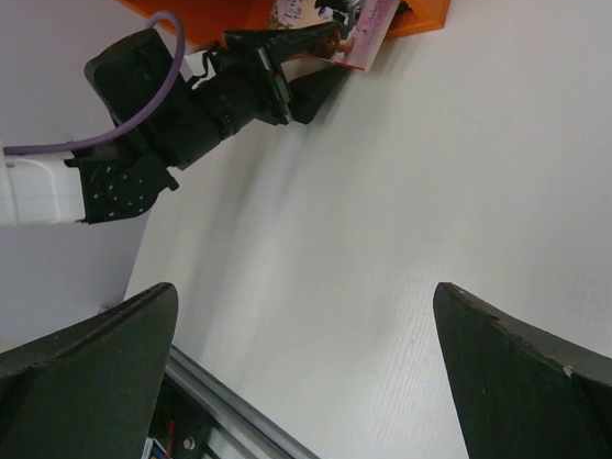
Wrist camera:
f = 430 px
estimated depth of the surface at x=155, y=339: 12.8 centimetres
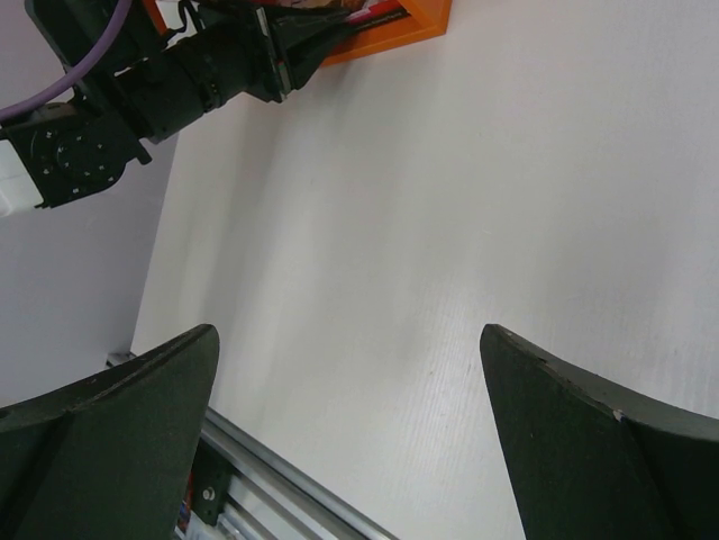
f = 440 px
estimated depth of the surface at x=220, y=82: 35.6 centimetres
